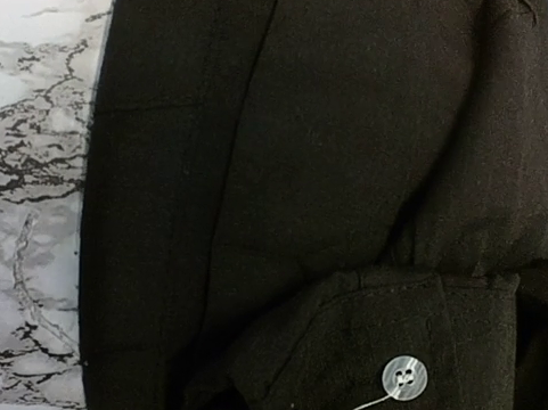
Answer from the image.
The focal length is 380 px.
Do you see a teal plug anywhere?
no
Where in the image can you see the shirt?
(335,150)
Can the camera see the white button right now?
yes
